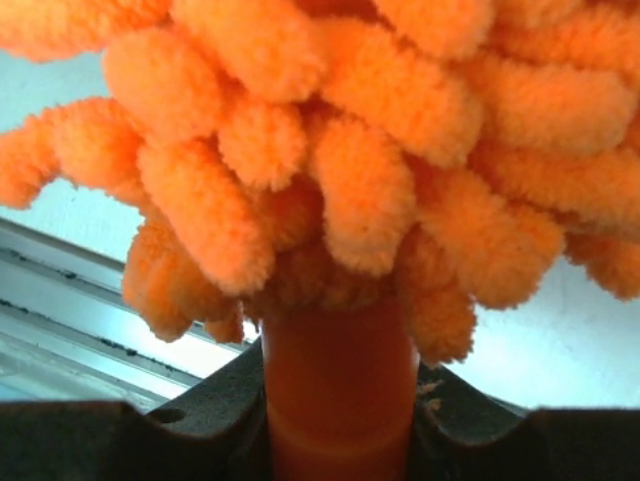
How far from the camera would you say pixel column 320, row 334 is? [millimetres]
Approx. 73mm.
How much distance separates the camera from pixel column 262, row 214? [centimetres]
Approx. 6.0cm.
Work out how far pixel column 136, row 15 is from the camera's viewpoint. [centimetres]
Approx. 5.7cm.
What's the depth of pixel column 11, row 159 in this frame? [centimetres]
Approx. 6.3cm.
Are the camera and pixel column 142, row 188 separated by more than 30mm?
Yes.
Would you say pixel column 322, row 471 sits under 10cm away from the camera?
Yes.
